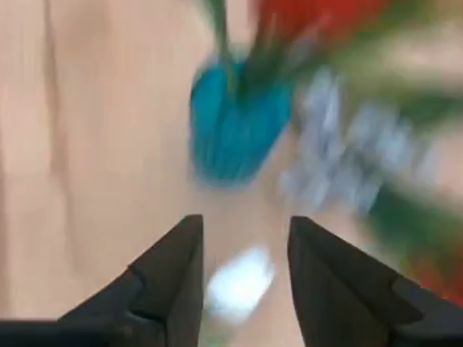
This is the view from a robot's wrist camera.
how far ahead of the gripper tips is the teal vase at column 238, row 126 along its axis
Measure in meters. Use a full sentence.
Counting only the direction the gripper points, the teal vase at column 238, row 126 is ahead of the jaw tips by 0.113 m.
